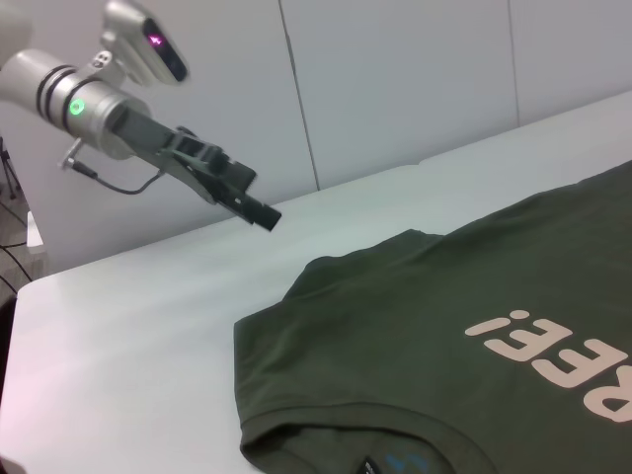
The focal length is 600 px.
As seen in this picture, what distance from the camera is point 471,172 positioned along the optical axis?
0.835 m

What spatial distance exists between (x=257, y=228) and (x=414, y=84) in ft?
1.197

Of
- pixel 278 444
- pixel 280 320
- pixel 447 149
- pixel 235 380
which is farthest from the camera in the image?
pixel 447 149

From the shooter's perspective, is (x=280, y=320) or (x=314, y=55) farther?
(x=314, y=55)

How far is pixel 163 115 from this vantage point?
82.8 cm

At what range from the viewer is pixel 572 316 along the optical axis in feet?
1.411

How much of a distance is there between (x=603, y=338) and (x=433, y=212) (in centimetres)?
32.8

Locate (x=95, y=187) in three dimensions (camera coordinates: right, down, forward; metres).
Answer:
(-0.308, -0.070, 0.819)

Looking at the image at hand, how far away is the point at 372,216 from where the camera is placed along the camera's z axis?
29.20 inches

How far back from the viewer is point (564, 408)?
34.1 centimetres

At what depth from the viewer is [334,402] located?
38.4cm

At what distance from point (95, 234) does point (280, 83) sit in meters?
0.340

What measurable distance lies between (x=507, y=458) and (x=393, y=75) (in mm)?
726

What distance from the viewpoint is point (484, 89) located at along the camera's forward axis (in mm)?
1001

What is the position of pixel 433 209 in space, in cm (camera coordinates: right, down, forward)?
(13.3, -3.5, 71.8)

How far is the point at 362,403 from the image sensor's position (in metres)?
0.379

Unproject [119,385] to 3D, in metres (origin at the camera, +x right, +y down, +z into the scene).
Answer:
(-0.160, 0.116, 0.477)

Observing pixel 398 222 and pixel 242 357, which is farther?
pixel 398 222

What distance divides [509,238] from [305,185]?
1.362 ft

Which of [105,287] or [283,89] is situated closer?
[105,287]

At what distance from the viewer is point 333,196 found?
86.6cm

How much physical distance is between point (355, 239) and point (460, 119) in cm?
42.5

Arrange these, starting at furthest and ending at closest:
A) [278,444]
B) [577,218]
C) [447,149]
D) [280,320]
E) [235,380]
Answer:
[447,149] > [577,218] > [280,320] > [235,380] > [278,444]
